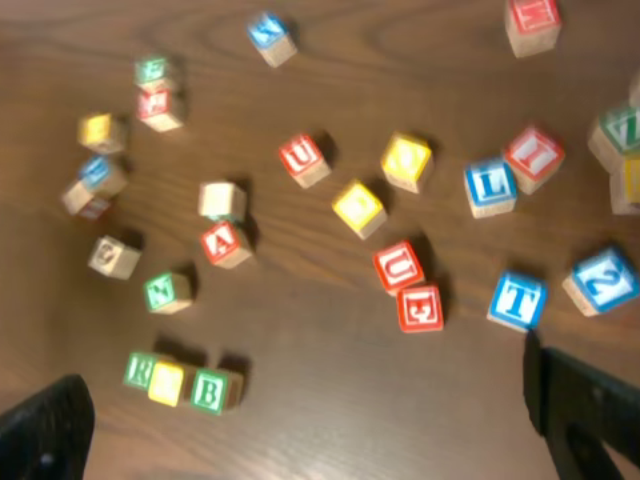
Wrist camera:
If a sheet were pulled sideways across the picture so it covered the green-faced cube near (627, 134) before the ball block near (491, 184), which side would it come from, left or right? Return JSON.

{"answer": "right"}

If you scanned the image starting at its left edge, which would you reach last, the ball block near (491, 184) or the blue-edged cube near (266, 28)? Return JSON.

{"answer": "the ball block"}

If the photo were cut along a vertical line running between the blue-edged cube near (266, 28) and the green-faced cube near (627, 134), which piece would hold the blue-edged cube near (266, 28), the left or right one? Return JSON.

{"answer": "left"}

